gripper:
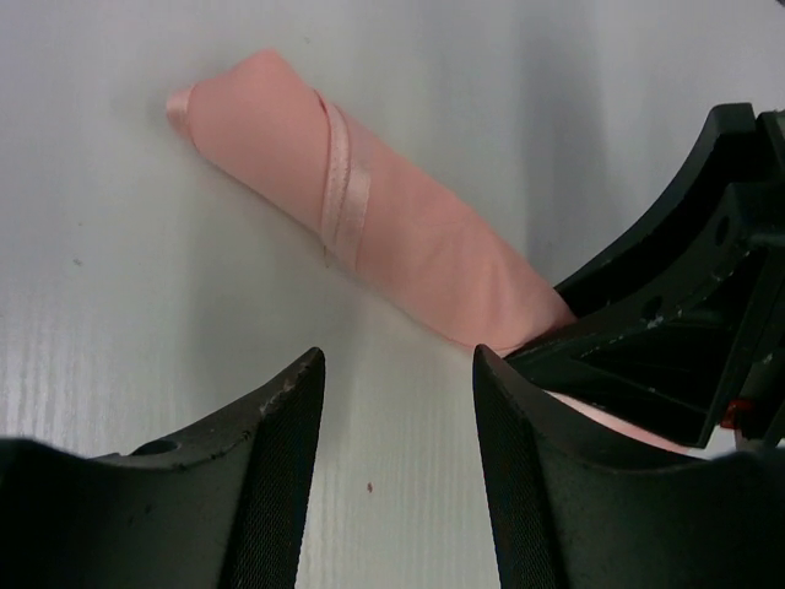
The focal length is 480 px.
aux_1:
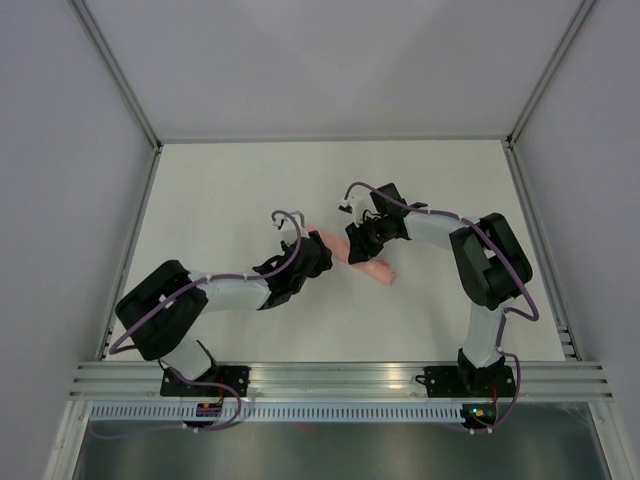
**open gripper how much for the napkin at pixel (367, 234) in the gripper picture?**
approximately 45 mm

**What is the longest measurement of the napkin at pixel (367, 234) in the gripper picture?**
approximately 154 mm

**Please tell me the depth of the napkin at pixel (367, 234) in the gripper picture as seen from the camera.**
approximately 177 mm

